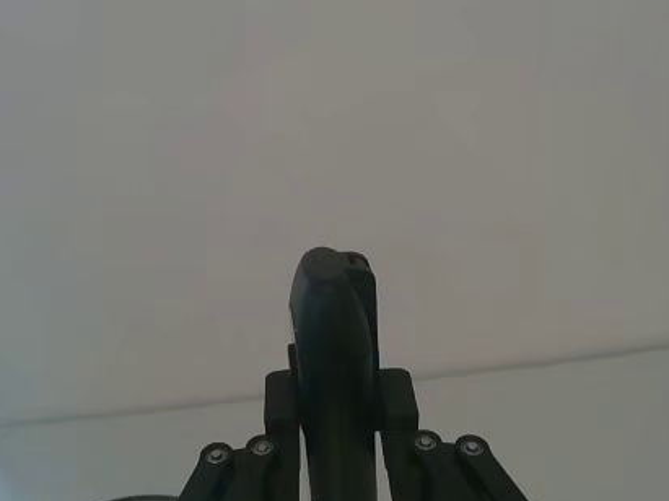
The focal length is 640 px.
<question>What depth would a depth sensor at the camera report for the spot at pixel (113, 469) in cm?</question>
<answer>about 60.0 centimeters</answer>
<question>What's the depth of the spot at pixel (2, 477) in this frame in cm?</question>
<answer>about 66.3 centimeters</answer>
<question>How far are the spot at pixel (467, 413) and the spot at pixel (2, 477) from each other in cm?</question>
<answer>about 50.0 centimeters</answer>
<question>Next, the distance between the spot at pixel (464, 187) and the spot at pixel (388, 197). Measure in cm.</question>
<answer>about 6.2 centimeters</answer>
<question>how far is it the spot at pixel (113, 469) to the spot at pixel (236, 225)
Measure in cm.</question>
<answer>about 26.5 centimeters</answer>
